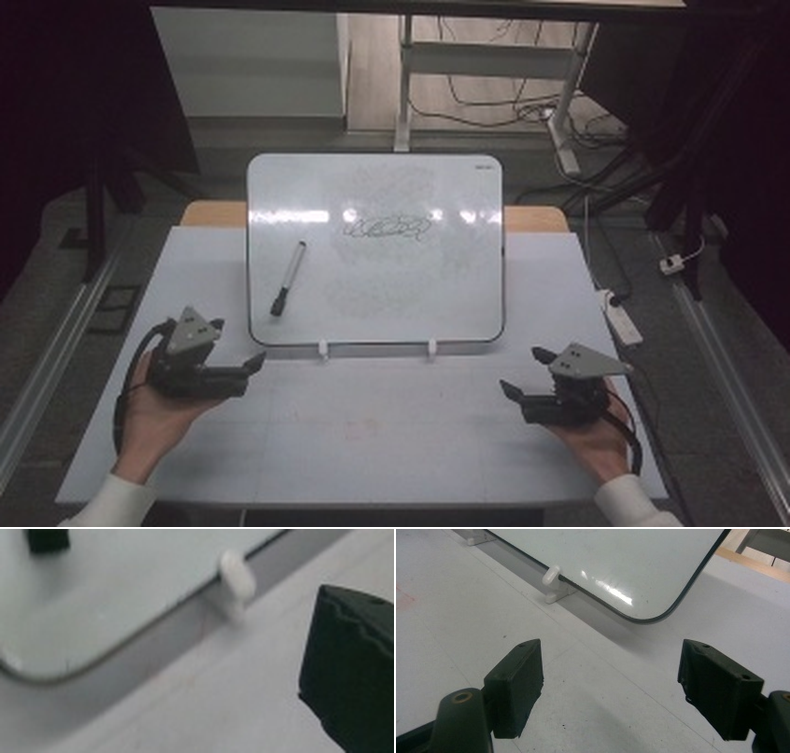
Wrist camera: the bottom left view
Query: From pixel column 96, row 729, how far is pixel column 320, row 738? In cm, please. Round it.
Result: 10 centimeters.
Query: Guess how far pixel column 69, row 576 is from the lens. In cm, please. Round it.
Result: 19 centimeters.
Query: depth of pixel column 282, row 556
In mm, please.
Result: 280 millimeters.
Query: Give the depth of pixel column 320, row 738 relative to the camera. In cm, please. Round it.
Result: 22 centimeters.
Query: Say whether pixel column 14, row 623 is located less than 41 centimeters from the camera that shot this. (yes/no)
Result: Yes.
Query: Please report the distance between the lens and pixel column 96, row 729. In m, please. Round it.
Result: 0.21 meters.
